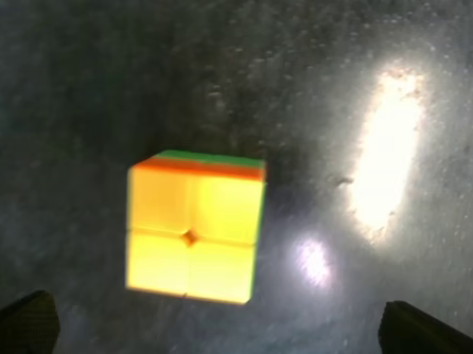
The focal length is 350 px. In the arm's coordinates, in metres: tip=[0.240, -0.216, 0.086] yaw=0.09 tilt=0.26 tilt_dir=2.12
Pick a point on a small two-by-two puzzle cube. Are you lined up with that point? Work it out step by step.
Small two-by-two puzzle cube: pixel (194, 227)
Spot straight below the gripper: (236, 246)
Offset right in the picture ≈ -0.017 m
Offset up in the picture ≈ 0.008 m
Picture right, in the arm's axes = (cos(yaw), sin(yaw)) = (cos(0.09), sin(0.09)) = (0.996, 0.090)
Picture up, in the arm's axes = (-sin(yaw), cos(yaw)) = (-0.090, 0.996)
Move = offset right * picture right + offset up * picture up = -0.017 * (0.996, 0.090) + 0.008 * (-0.090, 0.996) = (-0.018, 0.006) m
Target = tip + move = (0.240, -0.216) + (-0.018, 0.006) = (0.222, -0.210) m
Length of the move = sqrt((-0.018)^2 + 0.006^2) = 0.019 m
Lined up (within 0.02 m)? 0.019 < 0.02, so yes
